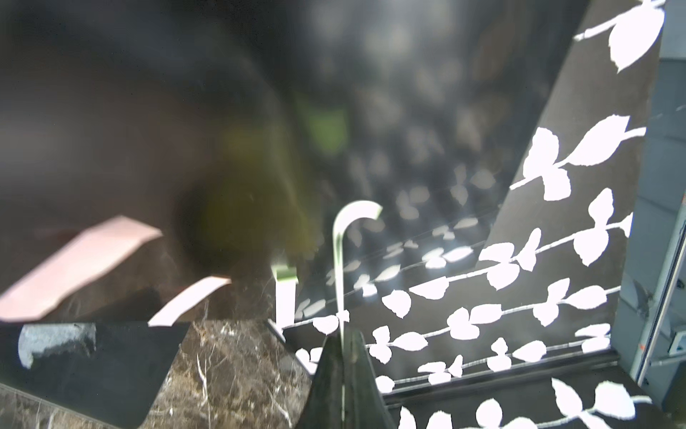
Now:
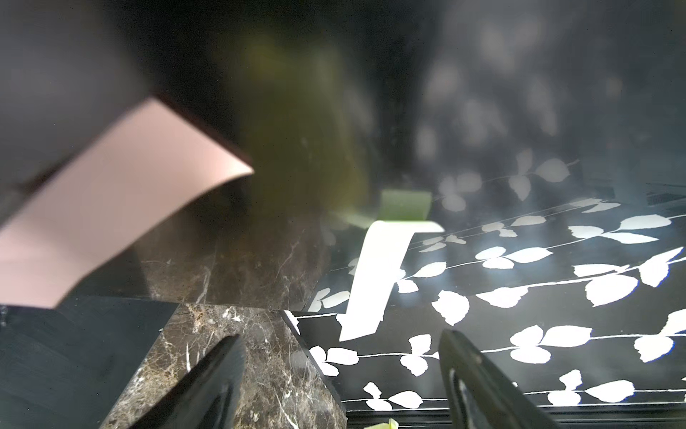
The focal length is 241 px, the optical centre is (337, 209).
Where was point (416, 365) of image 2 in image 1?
[382, 354]
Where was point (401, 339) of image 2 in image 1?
[366, 333]
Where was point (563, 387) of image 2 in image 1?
[495, 354]
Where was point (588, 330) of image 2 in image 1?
[499, 306]
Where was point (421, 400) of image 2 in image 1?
[393, 382]
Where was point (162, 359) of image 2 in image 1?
[182, 365]
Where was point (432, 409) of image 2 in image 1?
[403, 388]
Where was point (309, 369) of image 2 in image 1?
[295, 368]
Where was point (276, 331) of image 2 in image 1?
[264, 339]
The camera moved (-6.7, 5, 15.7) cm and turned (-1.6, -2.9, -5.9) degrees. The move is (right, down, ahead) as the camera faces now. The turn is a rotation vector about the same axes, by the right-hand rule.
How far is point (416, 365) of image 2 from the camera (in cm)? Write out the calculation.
Same point in image 1: (382, 354)
Lens distortion: small, but non-square pixels can throw off triangulation
Depth by eye ≈ 64.6 cm
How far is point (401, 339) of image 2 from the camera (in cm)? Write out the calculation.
Same point in image 1: (366, 333)
Lens distortion: small, but non-square pixels can throw off triangulation
Depth by eye ≈ 60.3 cm
